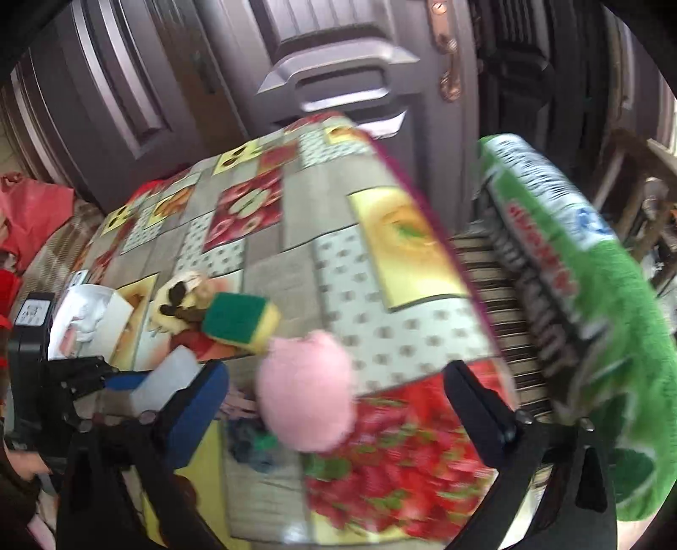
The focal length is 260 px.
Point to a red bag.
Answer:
[34,212]

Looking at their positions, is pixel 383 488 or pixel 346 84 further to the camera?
pixel 346 84

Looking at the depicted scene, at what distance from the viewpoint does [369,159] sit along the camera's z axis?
34.0 centimetres

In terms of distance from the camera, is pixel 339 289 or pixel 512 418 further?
pixel 339 289

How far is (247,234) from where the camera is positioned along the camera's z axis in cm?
30.7

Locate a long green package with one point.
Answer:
[593,305]

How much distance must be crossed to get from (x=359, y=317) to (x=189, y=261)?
0.249 metres

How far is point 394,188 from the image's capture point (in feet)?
0.952

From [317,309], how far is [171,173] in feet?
3.107

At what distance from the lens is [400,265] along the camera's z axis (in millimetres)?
215

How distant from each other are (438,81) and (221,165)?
2.362 ft

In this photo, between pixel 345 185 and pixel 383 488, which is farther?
pixel 345 185

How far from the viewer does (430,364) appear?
0.534 feet

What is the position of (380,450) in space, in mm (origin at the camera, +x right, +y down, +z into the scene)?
(28, 104, 139)

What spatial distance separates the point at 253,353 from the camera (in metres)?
0.205

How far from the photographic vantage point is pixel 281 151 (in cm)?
43.7

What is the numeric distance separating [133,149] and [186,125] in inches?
10.57

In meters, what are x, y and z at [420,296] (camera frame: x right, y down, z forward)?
(0.065, 0.008, 0.194)

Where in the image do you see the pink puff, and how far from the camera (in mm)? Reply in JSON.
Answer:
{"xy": [307, 402], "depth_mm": 134}

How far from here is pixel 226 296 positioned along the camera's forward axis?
0.702 feet
